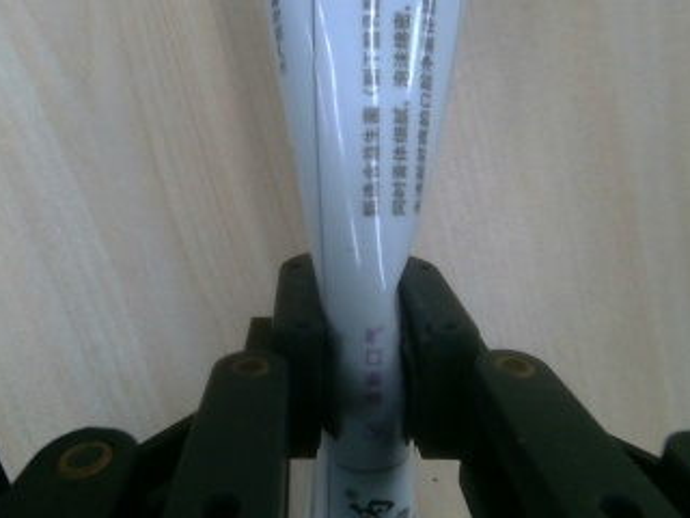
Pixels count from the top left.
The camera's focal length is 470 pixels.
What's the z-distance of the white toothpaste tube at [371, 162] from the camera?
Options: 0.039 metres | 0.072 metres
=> 0.072 metres
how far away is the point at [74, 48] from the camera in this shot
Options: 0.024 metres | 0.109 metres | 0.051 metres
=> 0.109 metres
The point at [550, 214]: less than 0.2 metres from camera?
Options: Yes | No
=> Yes
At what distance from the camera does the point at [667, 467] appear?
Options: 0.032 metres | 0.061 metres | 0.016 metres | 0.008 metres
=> 0.061 metres
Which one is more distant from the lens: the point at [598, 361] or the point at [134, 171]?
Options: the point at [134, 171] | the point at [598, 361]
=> the point at [598, 361]
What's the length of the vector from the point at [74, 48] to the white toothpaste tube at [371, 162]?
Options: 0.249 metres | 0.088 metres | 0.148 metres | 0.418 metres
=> 0.088 metres
